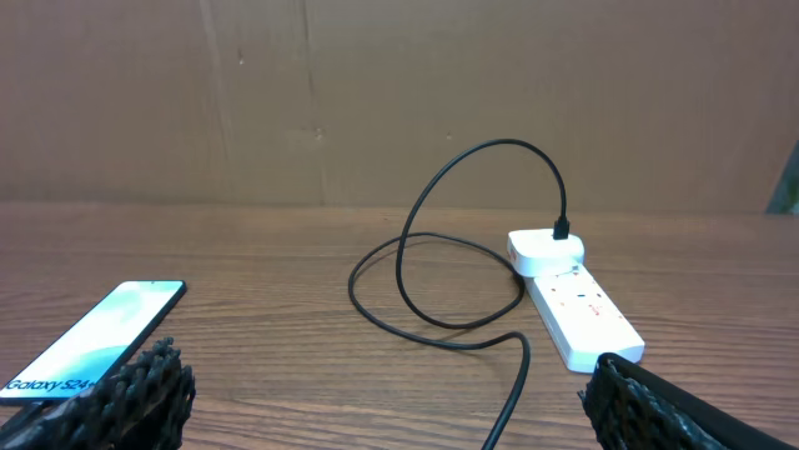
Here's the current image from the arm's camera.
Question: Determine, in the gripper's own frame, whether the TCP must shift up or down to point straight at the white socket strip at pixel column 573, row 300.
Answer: down

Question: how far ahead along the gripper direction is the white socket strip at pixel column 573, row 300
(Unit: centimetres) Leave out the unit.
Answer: 23.3

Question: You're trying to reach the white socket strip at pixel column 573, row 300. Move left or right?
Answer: right

